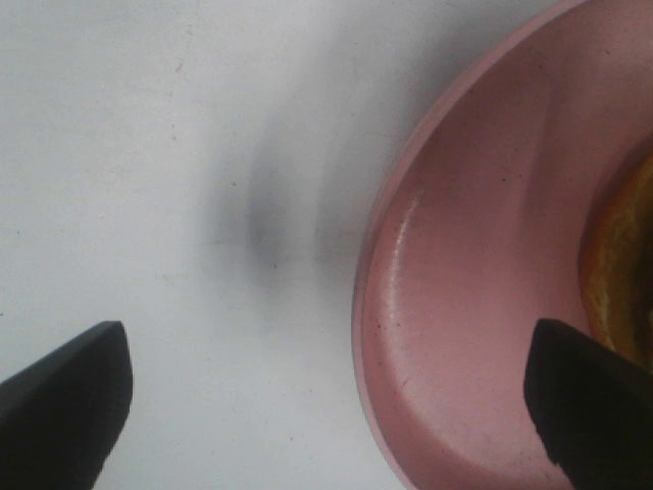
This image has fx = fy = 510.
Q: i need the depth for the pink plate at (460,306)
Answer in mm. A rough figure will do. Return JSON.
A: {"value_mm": 187}
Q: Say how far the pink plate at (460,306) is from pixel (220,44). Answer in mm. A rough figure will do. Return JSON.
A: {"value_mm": 124}
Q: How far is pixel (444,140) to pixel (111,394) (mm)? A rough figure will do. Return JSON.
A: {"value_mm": 120}
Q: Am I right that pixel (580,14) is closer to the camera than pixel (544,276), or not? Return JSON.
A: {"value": true}
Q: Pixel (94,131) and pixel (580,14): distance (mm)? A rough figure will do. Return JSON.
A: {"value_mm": 157}
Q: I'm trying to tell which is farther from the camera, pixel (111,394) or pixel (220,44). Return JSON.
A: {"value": "pixel (220,44)"}
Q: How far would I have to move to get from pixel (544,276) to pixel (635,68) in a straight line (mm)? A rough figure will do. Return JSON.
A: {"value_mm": 74}
